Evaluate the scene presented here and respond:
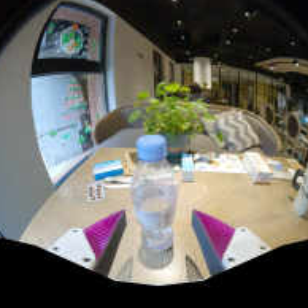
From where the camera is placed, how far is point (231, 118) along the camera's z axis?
1196 millimetres

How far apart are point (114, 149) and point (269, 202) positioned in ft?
2.221

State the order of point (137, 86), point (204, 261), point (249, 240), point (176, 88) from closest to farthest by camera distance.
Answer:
point (249, 240), point (204, 261), point (176, 88), point (137, 86)

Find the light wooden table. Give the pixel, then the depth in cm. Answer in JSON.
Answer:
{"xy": [235, 197], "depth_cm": 33.3}

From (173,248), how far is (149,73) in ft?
11.216

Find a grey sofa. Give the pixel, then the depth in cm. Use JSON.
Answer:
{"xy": [267, 138], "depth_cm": 99.5}

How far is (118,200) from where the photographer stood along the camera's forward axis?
35.7 cm

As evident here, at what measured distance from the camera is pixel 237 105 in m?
5.063

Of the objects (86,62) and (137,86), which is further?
(137,86)

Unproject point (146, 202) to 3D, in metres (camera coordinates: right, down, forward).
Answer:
(-0.008, 0.054, 0.148)

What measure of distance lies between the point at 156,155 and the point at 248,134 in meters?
1.315

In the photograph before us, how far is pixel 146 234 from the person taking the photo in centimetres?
19.2

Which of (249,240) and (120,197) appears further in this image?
(120,197)

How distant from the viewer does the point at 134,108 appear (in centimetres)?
152.5

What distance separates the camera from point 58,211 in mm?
300

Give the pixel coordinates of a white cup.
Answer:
(305,193)

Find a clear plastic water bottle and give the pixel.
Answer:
[152,197]

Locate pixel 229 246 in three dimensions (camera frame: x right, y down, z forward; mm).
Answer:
(52, 64, 68)

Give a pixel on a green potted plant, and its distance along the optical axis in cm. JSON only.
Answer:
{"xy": [175, 113], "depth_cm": 45.6}

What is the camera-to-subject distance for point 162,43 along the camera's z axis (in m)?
3.293

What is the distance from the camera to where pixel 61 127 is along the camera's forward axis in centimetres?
100.6

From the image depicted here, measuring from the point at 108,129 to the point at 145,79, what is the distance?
1.870 m
